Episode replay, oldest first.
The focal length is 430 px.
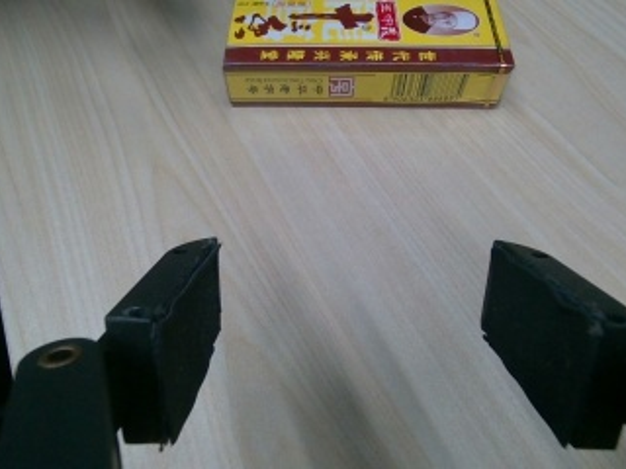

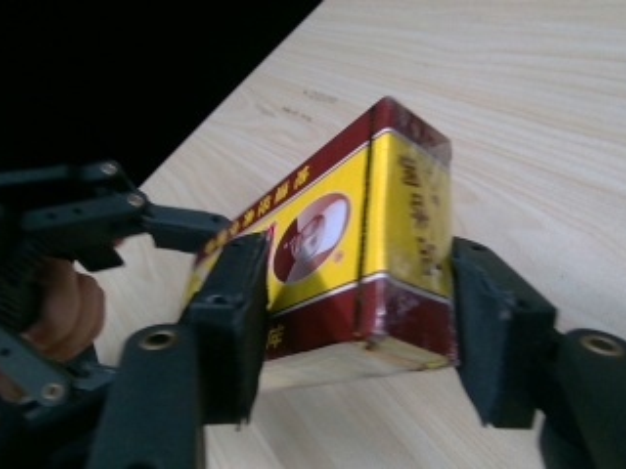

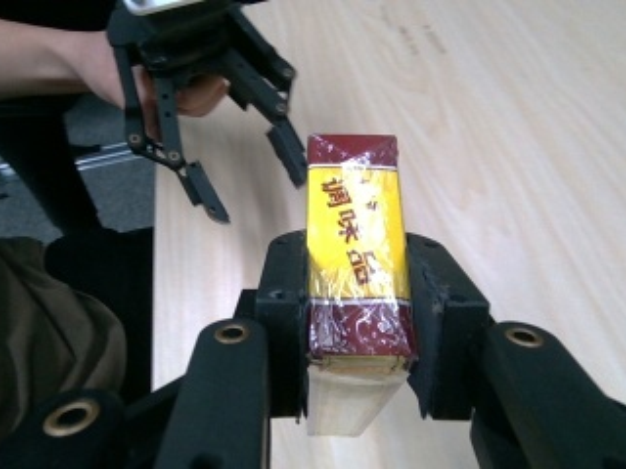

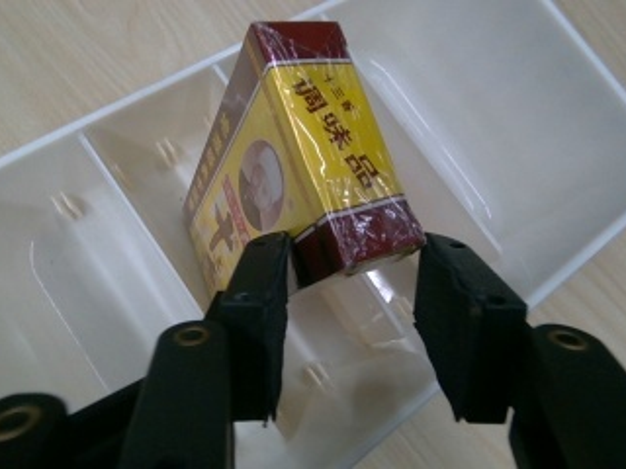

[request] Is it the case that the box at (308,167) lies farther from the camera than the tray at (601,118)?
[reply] No.
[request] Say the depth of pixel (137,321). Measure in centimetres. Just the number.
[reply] 19.0
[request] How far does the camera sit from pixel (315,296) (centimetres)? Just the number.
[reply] 20.7
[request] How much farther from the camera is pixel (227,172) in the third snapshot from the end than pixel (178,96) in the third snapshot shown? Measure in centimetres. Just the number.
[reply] 10.8
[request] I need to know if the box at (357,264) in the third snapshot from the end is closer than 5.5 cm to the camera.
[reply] No.
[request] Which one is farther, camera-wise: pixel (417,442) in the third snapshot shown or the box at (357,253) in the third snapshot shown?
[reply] pixel (417,442) in the third snapshot shown
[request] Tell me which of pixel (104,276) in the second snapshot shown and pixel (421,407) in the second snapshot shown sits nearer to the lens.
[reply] pixel (421,407) in the second snapshot shown
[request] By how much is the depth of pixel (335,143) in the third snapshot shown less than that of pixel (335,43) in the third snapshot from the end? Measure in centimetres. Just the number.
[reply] 31.2
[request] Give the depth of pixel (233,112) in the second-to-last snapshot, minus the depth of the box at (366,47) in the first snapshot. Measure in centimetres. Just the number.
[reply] 22.8
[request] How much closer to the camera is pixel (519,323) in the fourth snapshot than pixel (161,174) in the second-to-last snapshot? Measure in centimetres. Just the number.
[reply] 30.1
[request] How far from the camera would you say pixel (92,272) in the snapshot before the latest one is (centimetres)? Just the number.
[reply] 42.0
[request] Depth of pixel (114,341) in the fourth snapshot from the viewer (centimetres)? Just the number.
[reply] 18.6
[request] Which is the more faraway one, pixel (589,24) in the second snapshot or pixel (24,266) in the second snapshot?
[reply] pixel (589,24) in the second snapshot
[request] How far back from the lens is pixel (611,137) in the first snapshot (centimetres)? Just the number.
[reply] 18.2
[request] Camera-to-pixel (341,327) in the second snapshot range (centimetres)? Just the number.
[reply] 9.3
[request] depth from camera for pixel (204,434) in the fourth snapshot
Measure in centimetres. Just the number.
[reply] 4.9
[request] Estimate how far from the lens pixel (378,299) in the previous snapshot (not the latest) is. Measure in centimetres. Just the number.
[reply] 8.5
